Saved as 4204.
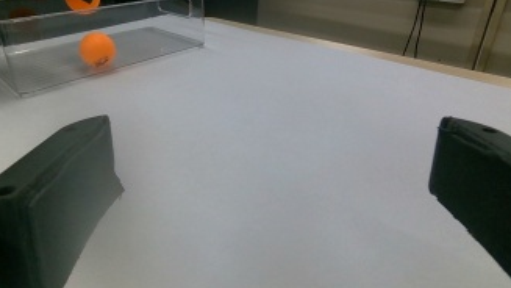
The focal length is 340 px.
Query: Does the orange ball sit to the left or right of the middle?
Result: left
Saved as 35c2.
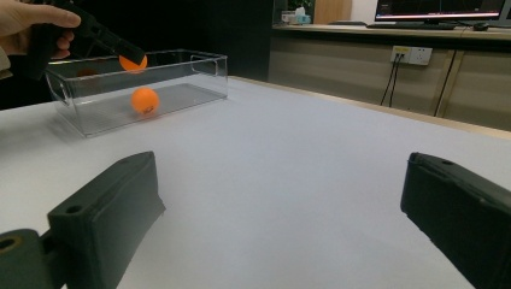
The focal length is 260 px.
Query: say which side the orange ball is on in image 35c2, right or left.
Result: left
